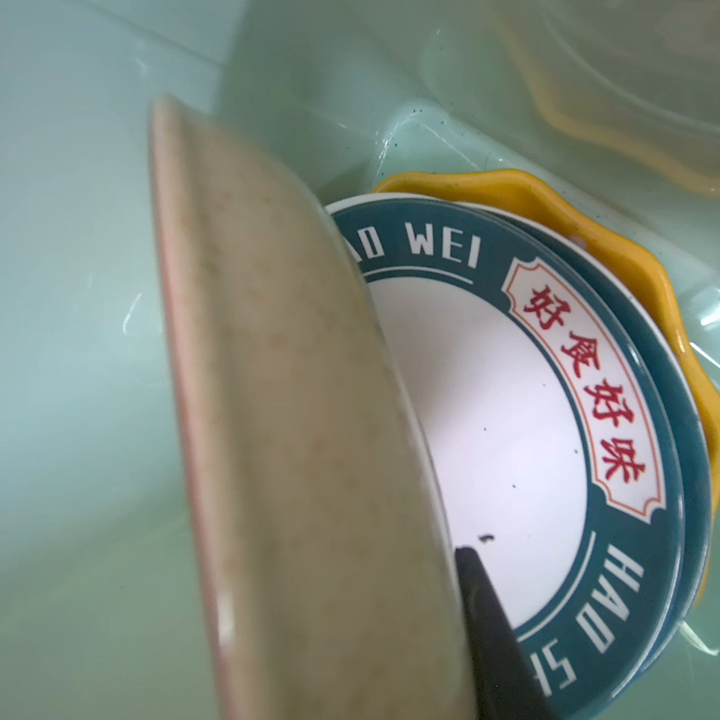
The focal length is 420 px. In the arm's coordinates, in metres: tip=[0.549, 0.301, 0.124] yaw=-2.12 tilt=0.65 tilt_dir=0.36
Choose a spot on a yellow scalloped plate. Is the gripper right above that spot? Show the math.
Yellow scalloped plate: at (658, 283)
Spot straight below the gripper: (502, 474)
Gap right in the image ≈ 0.044 m
Gap up in the image ≈ 0.061 m
Image right, in the arm's axes = (cos(yaw), sin(yaw)) = (cos(-2.12), sin(-2.12)) = (-0.522, -0.853)
Image up, in the arm's axes = (-sin(yaw), cos(yaw)) = (0.853, -0.522)
Move = gap right * image right + gap up * image up = 0.044 * (-0.522, -0.853) + 0.061 * (0.853, -0.522) = (0.029, -0.069) m
New position = tip + move = (0.549, 0.301) + (0.029, -0.069) = (0.578, 0.232) m
Distance to move = sqrt(0.029^2 + (-0.069)^2) = 0.075 m
Lined up (within 0.02 m)? 0.075 >= 0.02, so no
